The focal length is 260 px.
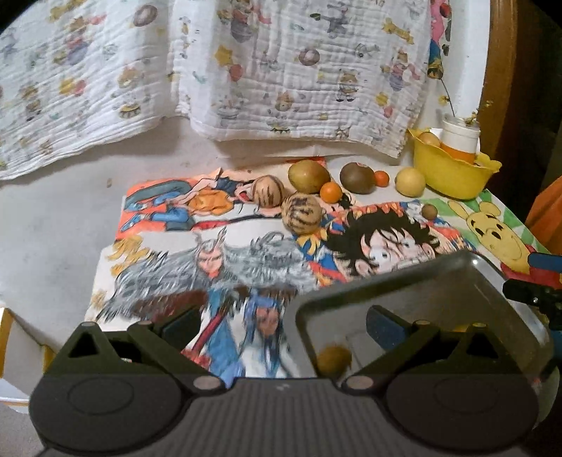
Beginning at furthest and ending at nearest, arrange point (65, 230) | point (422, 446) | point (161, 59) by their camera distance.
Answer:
point (65, 230)
point (161, 59)
point (422, 446)

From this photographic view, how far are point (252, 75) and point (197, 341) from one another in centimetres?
35.2

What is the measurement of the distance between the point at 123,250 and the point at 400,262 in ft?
1.140

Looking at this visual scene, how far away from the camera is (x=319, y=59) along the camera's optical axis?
0.347 meters

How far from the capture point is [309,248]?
0.323 meters

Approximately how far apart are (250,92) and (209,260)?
0.815ft

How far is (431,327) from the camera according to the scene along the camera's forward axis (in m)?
0.086

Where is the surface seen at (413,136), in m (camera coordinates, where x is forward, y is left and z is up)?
(0.456, -0.267, 0.221)

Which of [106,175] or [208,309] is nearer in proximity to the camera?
[208,309]

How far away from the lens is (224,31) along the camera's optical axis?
250mm

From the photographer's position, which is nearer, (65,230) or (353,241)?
(353,241)

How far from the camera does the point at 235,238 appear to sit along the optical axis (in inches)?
12.85

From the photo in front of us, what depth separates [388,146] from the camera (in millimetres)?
492

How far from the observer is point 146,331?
0.084 metres

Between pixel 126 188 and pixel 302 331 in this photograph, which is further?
pixel 126 188

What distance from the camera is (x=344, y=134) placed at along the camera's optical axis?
44.8cm

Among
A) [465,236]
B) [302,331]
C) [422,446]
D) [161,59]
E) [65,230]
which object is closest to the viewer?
[422,446]

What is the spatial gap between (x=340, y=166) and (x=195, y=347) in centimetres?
44.5

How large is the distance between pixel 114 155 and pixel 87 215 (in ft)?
0.453

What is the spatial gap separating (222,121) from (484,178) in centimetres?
48.8

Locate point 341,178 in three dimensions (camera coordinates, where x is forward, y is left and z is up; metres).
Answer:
(0.433, -0.101, 0.113)

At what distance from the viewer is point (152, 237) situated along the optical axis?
307mm

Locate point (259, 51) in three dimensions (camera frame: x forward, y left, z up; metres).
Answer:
(0.305, 0.036, 0.283)
